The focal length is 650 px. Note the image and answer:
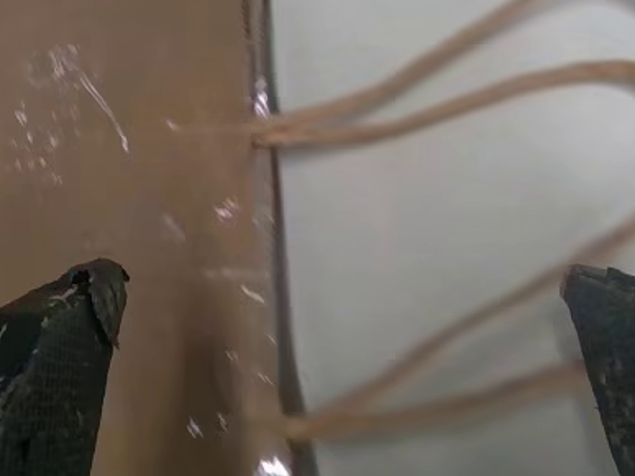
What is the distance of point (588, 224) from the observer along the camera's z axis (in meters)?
0.12

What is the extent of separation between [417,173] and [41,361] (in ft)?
0.28

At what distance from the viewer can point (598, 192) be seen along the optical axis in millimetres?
120

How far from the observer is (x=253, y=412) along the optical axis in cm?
12.3

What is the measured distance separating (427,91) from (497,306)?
0.05m

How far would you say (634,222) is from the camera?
116mm

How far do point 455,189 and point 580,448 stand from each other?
0.05 metres

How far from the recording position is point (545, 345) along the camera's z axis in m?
0.11

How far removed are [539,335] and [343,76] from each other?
0.235ft

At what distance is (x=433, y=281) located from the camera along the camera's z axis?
125mm

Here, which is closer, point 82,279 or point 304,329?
point 82,279

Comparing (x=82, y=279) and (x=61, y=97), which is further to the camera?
(x=61, y=97)

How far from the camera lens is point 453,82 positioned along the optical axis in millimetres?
139

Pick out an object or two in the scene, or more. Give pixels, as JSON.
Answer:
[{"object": "tan cord handles", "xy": [553, 81]}]

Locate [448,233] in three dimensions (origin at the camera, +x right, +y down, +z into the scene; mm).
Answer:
(25, -1, 127)

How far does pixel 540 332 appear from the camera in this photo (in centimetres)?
11.4

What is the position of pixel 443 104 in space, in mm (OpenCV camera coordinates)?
(26, -28, 138)

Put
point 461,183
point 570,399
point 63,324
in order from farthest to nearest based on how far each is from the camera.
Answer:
point 461,183
point 570,399
point 63,324
